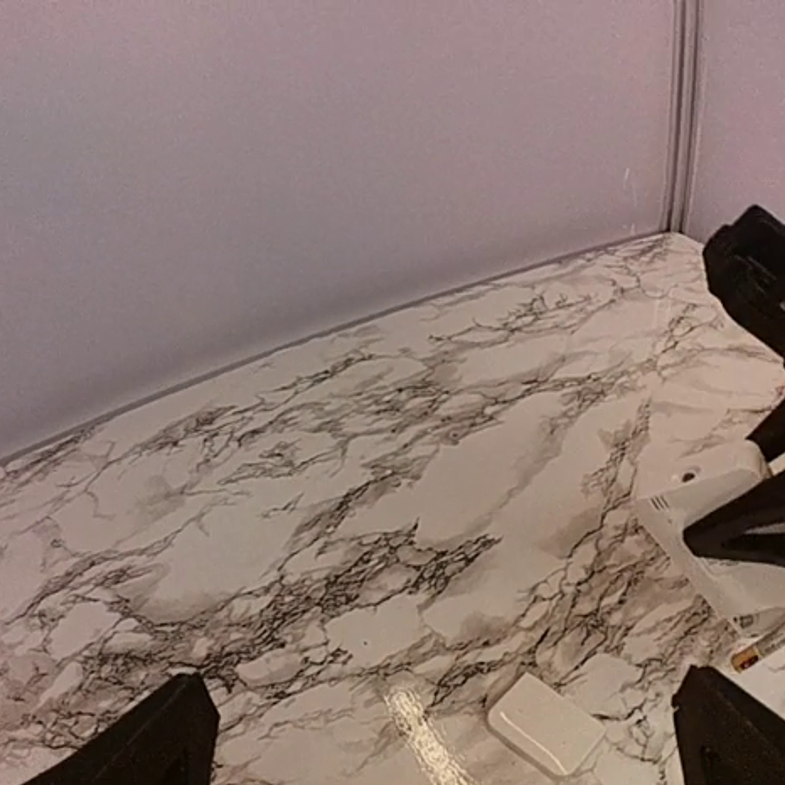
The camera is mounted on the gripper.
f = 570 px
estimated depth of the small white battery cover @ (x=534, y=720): 26 cm
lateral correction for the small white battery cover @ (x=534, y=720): 5 cm right
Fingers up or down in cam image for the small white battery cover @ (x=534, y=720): down
